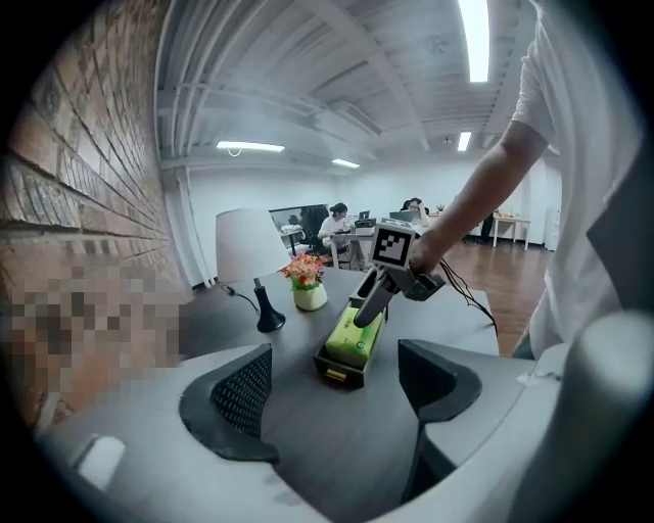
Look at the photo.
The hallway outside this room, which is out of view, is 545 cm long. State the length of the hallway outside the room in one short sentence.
The hallway outside the room is 545 cm long.
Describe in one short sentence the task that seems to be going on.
A person is using a hand-held gripper to handle a green package in a dark open box on the table.
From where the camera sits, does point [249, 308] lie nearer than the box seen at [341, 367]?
No.
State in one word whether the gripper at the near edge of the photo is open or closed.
Open
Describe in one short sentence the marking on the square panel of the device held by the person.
It has a black-and-white blocky marker pattern.
